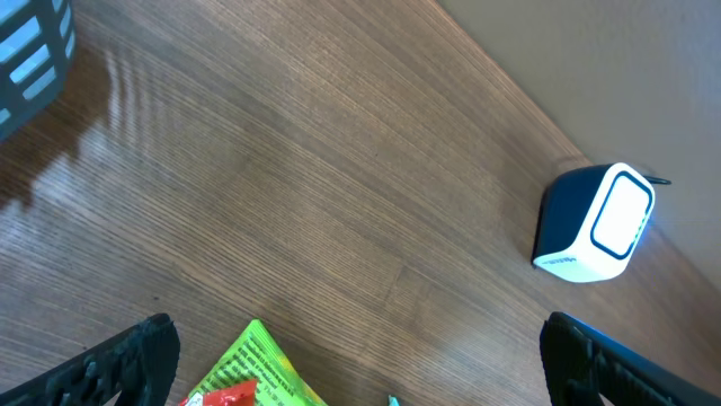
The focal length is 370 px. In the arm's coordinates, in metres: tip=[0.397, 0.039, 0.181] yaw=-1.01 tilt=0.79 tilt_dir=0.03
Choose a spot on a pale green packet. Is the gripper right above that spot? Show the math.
Pale green packet: pixel (254, 360)
Spot straight below the gripper: (236, 297)
Gap right in the image ~ 0.008 m
Gap up in the image ~ -0.038 m
Image right, in the arm's axes = (cos(yaw), sin(yaw)) = (cos(-1.01), sin(-1.01)) = (0.532, -0.847)
Image up, in the arm's axes = (-sin(yaw), cos(yaw)) = (0.847, 0.532)
Move = gap right * image right + gap up * image up = 0.008 * (0.532, -0.847) + (-0.038) * (0.847, 0.532) = (-0.028, -0.027) m
New position = tip + move = (0.397, 0.039) + (-0.028, -0.027) = (0.369, 0.012) m
Length of the move = sqrt((-0.028)**2 + (-0.027)**2) = 0.039 m
Lined up (within 0.02 m)? 0.039 >= 0.02, so no
